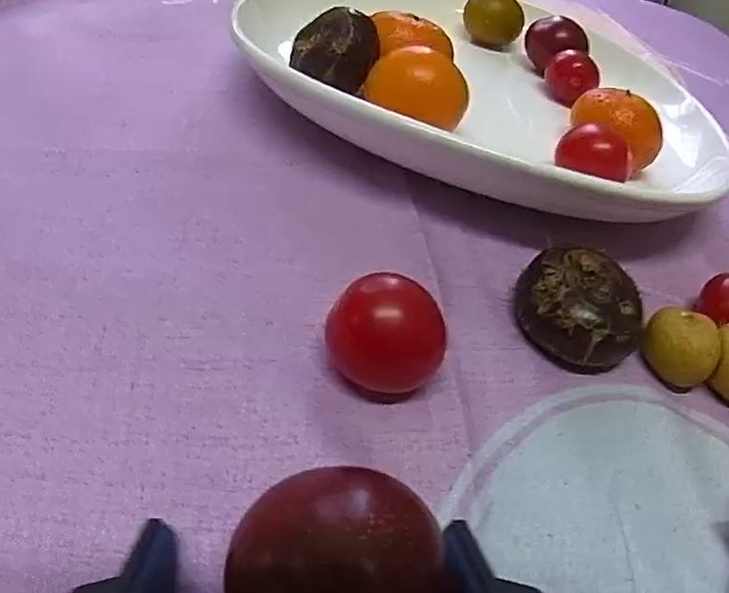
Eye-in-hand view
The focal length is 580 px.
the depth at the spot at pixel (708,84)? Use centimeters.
It's 40.3cm away.
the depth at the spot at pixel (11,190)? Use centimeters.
Looks like 18.7cm.
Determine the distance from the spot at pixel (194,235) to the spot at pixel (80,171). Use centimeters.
The distance is about 6.2cm.
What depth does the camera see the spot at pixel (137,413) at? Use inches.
About 5.3in.
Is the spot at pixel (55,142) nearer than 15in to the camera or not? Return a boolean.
true
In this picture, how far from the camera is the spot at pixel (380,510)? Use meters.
Depth: 0.094m.
